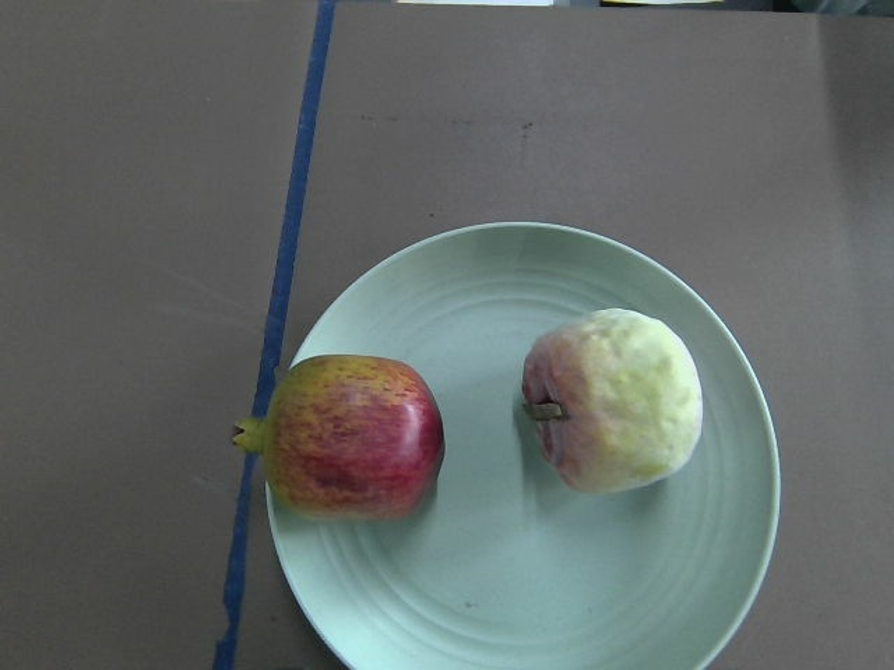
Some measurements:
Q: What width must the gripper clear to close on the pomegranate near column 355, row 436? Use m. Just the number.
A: 0.090
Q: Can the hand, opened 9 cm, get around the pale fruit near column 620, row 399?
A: Yes.
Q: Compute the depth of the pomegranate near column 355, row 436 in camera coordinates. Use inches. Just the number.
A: 9.9
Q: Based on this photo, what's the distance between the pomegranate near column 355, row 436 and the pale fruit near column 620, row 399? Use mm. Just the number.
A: 104
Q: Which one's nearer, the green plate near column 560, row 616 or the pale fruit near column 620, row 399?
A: pale fruit
